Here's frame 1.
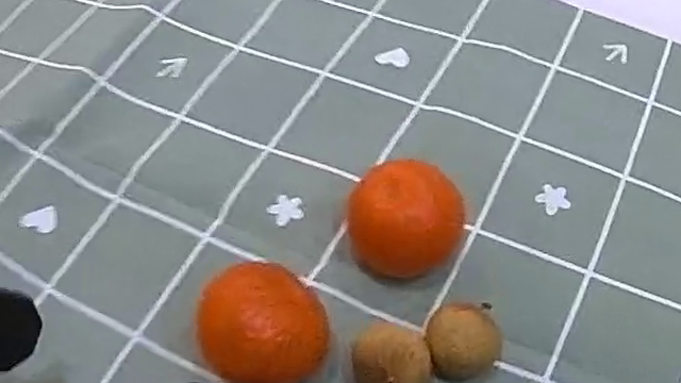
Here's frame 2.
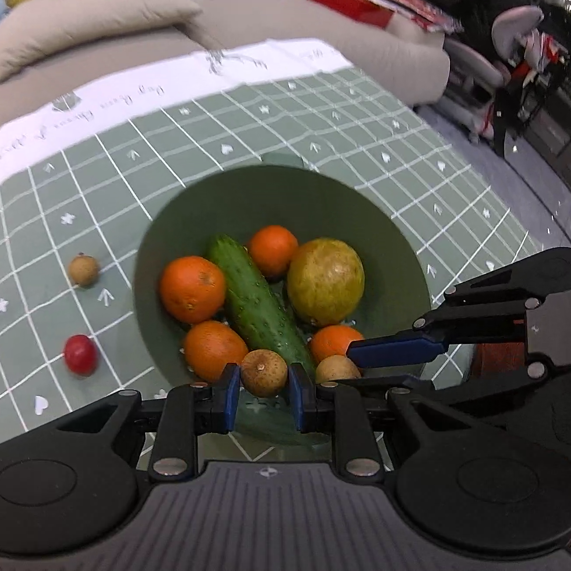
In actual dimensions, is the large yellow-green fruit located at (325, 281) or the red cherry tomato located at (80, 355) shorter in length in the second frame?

The red cherry tomato

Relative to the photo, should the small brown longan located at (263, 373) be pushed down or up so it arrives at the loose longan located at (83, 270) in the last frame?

Up

